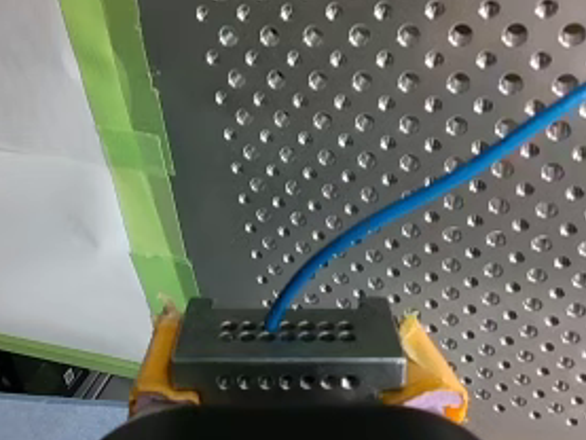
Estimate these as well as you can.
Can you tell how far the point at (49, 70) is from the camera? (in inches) 13.4 in
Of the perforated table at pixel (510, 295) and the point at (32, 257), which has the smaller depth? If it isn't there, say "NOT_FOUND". the perforated table at pixel (510, 295)
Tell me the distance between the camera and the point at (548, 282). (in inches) 12.5 in
